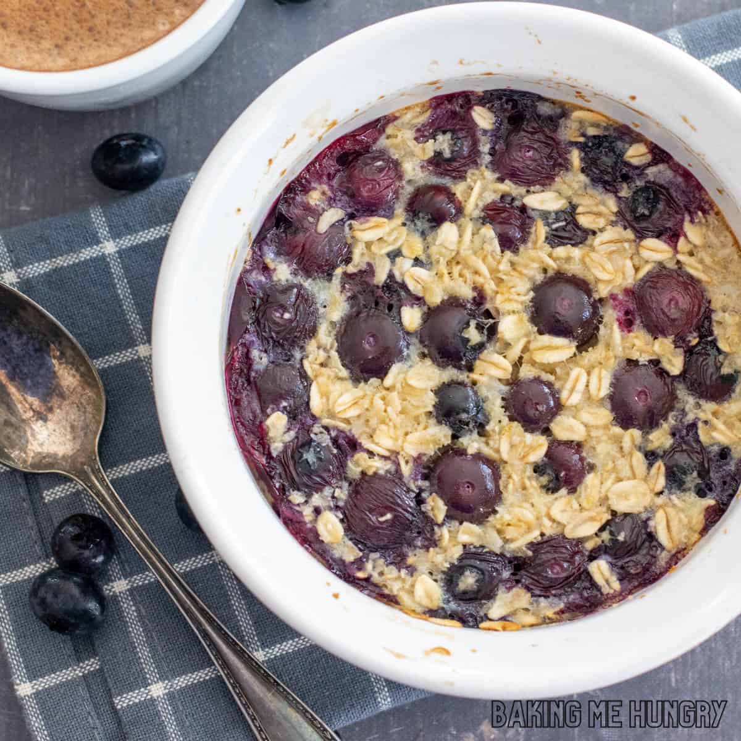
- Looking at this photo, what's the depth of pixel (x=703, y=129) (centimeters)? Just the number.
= 23.8
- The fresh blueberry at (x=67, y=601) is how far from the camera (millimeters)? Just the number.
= 264
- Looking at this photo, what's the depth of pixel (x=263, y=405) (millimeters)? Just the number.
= 248
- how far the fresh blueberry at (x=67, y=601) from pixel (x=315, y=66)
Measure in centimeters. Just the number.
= 11.1
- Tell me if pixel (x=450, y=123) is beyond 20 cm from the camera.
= Yes.
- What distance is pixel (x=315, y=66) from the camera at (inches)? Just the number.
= 9.3
